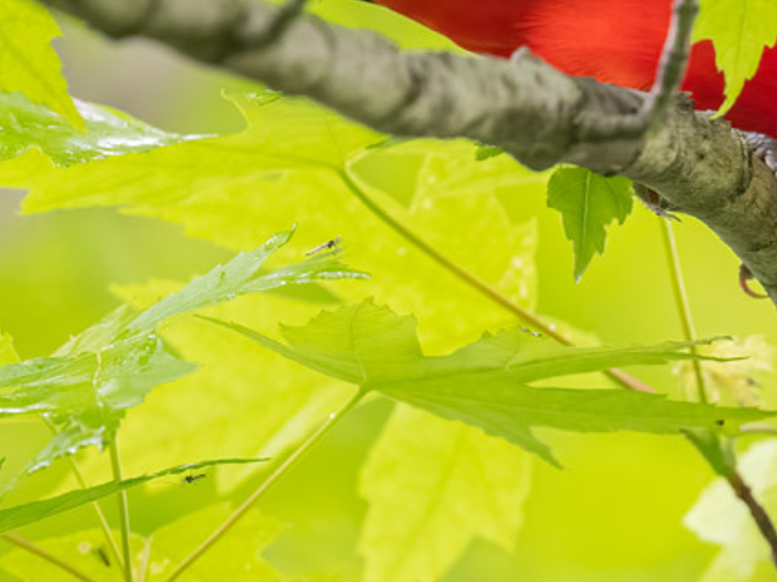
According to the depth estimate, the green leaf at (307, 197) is 35.3 centimeters from the camera.
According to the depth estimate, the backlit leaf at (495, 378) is 28.6 centimeters from the camera.
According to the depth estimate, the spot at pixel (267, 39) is 20.5 centimeters from the camera.
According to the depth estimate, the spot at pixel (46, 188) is 31.7 centimeters from the camera.
